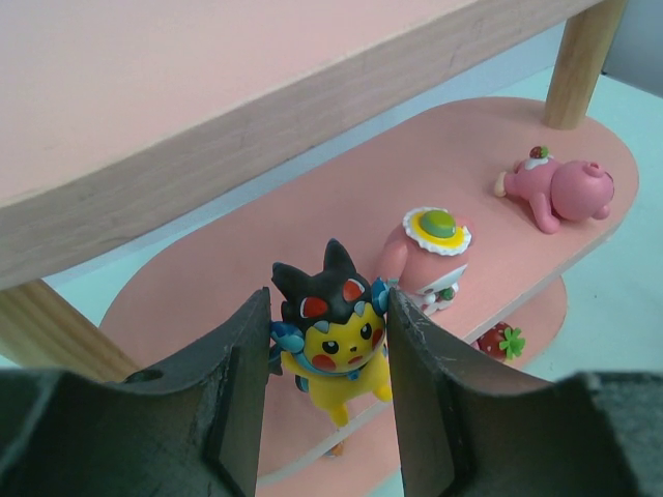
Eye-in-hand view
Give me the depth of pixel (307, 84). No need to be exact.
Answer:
about 0.07 m
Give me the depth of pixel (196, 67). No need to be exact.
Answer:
about 0.08 m
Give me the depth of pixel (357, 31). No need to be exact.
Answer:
about 0.08 m
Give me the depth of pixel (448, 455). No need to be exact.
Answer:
about 0.07 m
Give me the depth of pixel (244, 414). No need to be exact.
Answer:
about 0.10 m
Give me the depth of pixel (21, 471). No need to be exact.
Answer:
about 0.03 m
